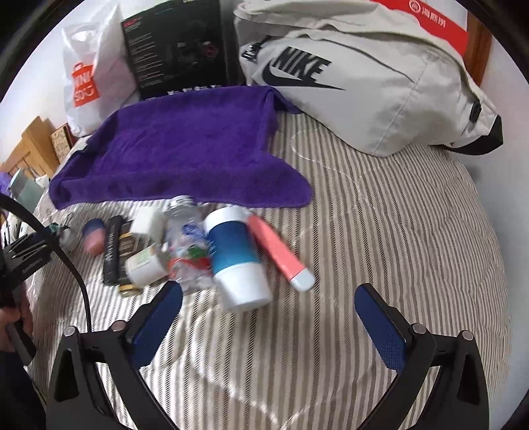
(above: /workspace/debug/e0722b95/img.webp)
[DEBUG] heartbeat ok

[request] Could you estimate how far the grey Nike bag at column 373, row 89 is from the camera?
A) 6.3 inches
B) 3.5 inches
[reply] A
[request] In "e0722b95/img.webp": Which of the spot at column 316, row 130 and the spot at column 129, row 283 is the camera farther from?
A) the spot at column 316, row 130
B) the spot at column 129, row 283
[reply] A
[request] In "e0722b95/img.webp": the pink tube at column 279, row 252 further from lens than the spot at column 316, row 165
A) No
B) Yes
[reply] A
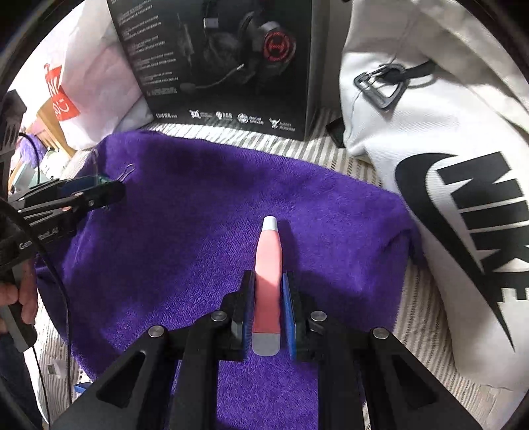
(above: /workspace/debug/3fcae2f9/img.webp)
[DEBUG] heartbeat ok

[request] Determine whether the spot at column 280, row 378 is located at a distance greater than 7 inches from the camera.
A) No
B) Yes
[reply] A
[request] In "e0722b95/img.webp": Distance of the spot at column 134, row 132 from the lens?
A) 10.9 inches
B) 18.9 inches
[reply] A
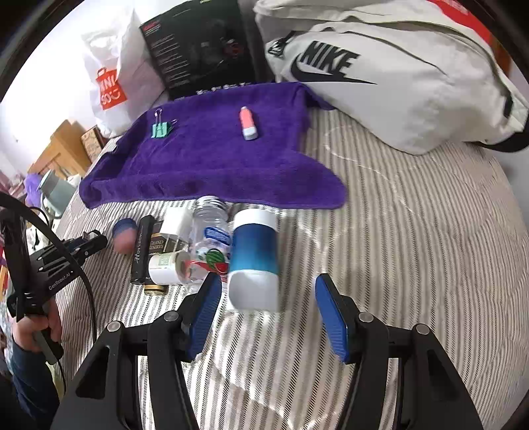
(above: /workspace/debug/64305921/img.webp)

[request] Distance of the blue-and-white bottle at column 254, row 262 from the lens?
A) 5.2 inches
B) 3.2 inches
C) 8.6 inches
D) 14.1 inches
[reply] A
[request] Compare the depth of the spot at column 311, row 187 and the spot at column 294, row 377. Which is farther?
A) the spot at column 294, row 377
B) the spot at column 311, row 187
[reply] B
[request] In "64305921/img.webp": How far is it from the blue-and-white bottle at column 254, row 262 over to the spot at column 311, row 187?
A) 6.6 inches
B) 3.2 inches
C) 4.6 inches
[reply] B
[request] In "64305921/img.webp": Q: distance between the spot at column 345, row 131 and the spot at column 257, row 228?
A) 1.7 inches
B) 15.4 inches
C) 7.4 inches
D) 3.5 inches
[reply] C
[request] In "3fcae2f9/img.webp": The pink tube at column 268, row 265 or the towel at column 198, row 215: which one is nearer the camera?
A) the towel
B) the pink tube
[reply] B
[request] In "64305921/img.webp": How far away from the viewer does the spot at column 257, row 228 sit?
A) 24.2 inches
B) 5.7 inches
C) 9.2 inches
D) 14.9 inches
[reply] B
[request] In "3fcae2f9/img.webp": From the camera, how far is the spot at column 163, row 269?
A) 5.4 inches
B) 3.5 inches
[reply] A
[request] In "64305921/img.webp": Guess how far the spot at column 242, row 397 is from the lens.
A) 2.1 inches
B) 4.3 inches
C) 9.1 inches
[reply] B
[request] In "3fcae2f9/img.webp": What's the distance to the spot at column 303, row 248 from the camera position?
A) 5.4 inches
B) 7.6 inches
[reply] A
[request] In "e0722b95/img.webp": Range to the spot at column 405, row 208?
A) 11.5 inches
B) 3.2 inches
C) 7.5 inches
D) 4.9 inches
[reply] C
